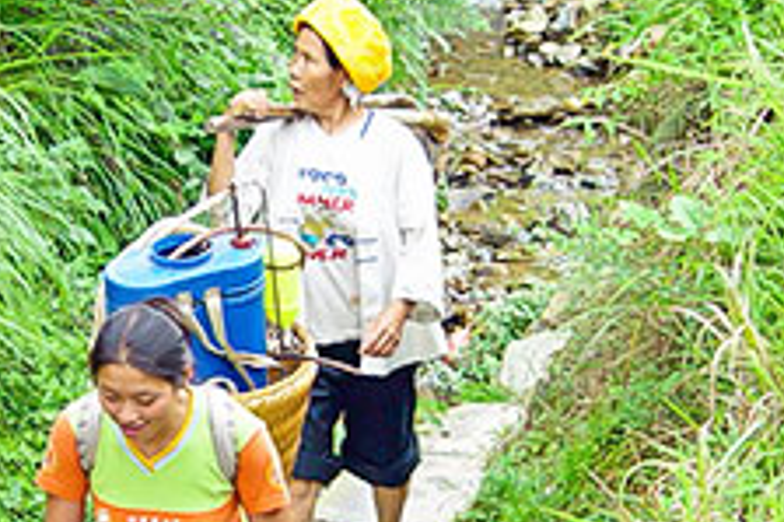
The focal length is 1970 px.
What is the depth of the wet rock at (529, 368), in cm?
810.9
